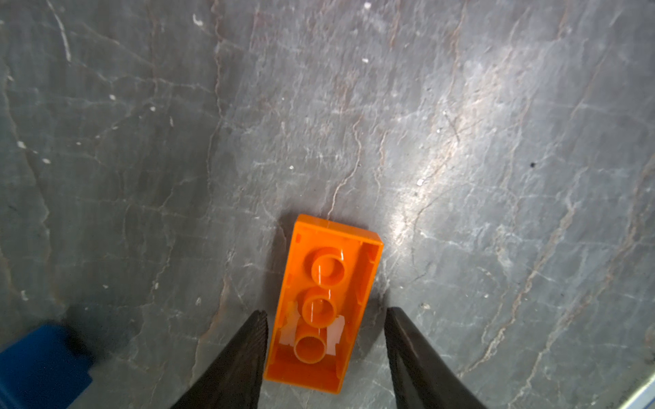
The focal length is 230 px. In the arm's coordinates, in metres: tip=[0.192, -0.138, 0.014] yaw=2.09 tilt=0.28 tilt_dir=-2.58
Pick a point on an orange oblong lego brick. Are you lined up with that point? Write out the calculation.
Orange oblong lego brick: at (323, 301)
Where the gripper would land: (327, 325)
Error right in the image ≈ -0.001 m
Error up in the image ≈ 0.014 m
Image right, in the arm's axes = (cos(yaw), sin(yaw)) = (cos(2.09), sin(2.09)) = (-0.496, 0.868)
Image up, in the arm's axes = (-sin(yaw), cos(yaw)) = (-0.868, -0.496)
Move = error right × image right + error up × image up = -0.001 × (-0.496, 0.868) + 0.014 × (-0.868, -0.496) = (-0.012, -0.008) m
New position = tip + move = (0.192, -0.138) + (-0.012, -0.008) = (0.180, -0.146) m
Length of the move = √((-0.012)² + (-0.008)²) = 0.014 m
Lined up (within 0.02 m)? 0.014 < 0.02, so yes
